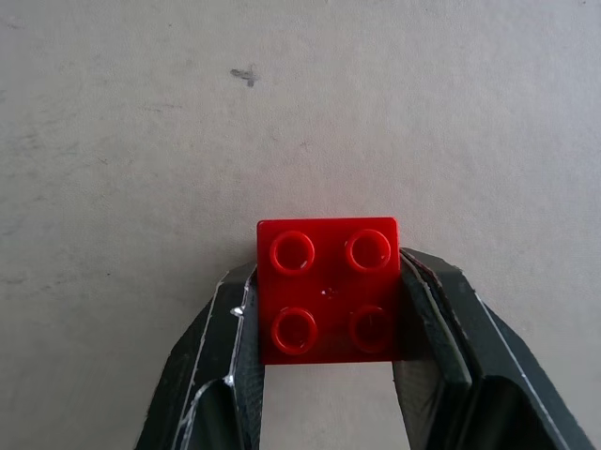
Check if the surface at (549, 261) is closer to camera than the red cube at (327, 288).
Nope
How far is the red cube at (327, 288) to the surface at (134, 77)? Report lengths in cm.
9.0 cm
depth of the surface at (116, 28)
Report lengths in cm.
11.5 cm
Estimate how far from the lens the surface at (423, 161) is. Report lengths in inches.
4.7 in
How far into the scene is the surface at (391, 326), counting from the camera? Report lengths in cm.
7.8 cm
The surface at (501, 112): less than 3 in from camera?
Nope
